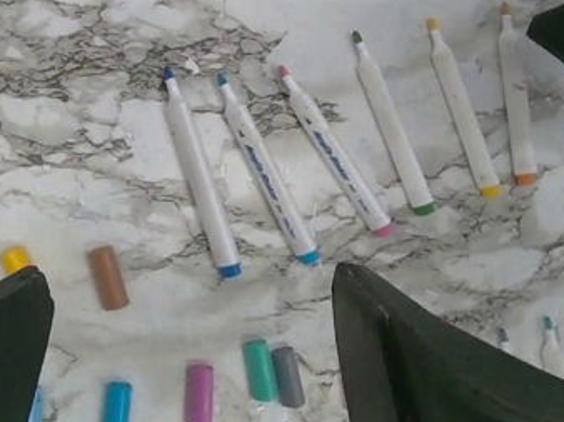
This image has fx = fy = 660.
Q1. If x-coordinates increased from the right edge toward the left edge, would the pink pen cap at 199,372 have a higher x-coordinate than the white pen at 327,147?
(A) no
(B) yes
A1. (B)

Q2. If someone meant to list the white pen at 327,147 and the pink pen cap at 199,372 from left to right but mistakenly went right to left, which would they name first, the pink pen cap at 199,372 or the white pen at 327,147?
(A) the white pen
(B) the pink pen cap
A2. (A)

